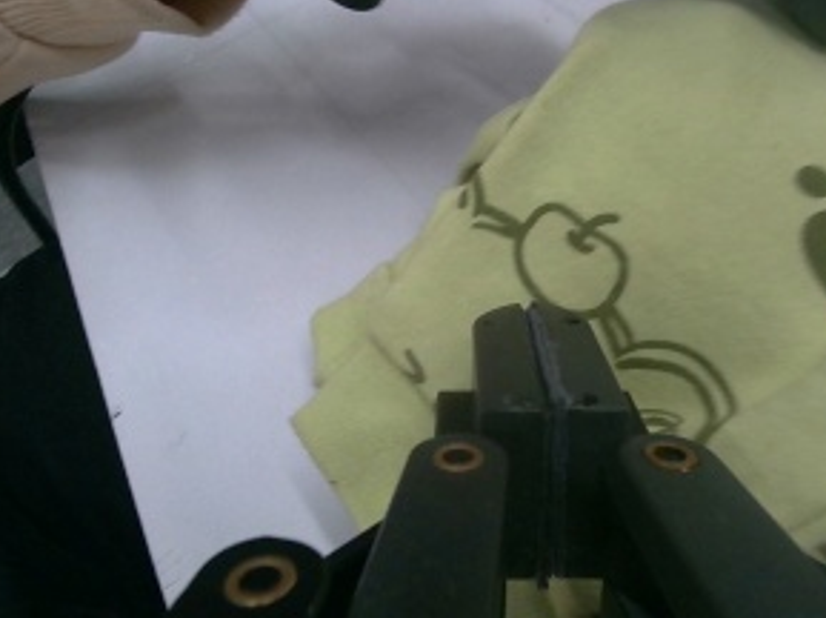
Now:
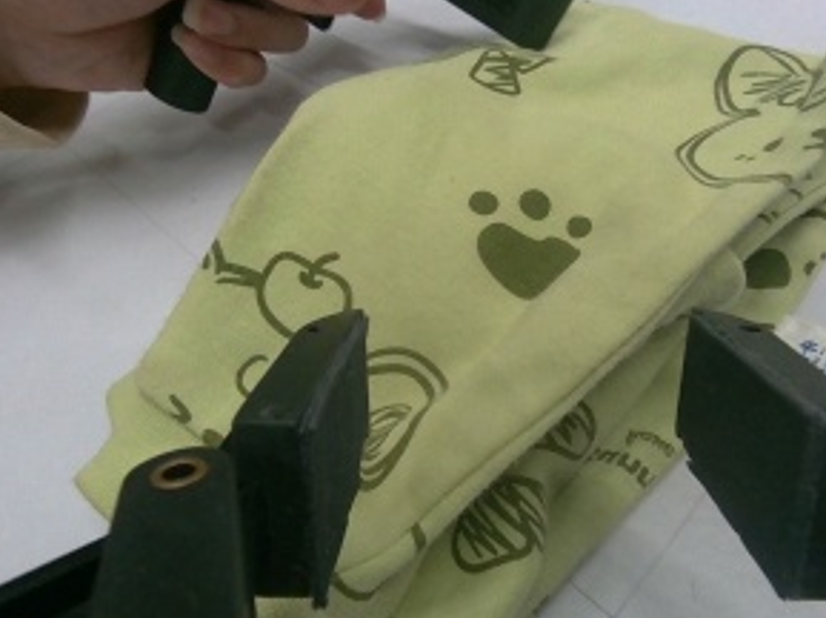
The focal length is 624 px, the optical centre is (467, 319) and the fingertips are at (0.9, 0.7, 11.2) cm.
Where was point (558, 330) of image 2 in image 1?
out of view
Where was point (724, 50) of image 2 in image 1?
out of view
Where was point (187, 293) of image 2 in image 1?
[434, 231]
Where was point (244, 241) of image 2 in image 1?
[509, 182]
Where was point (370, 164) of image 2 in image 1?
[671, 110]
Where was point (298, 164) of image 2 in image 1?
[584, 97]
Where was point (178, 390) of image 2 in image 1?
[415, 345]
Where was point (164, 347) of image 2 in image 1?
[404, 291]
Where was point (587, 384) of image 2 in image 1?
out of view
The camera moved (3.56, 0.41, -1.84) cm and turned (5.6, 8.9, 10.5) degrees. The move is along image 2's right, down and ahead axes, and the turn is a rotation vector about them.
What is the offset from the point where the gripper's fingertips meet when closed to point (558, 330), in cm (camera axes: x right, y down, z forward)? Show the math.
Match in image 1: out of view, so can't triangulate
Depth ≈ 12.3 cm
Right of the camera = (x - centre x) × depth / focal length = (558 - 467) × 12.3 / 624 = 1.8 cm
Down from the camera = (y - centre y) × depth / focal length = (330 - 319) × 12.3 / 624 = 0.2 cm
Offset = (right, down, depth) - fingertips = (1.8, 0.2, 12.3) - (0.9, 0.7, 11.2) = (0.9, -0.5, 1.1) cm
Between the fingers? maybe
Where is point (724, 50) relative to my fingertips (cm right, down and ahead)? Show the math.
Match in image 1: out of view, so can't triangulate
Depth ≈ 18.9 cm
Right of the camera = (x - centre x) × depth / focal length = (724 - 467) × 18.9 / 624 = 7.8 cm
Down from the camera = (y - centre y) × depth / focal length = (50 - 319) × 18.9 / 624 = -8.1 cm
Offset = (right, down, depth) - fingertips = (7.8, -8.1, 18.9) - (0.9, 0.7, 11.2) = (6.9, -8.8, 7.7) cm
Between the fingers? no
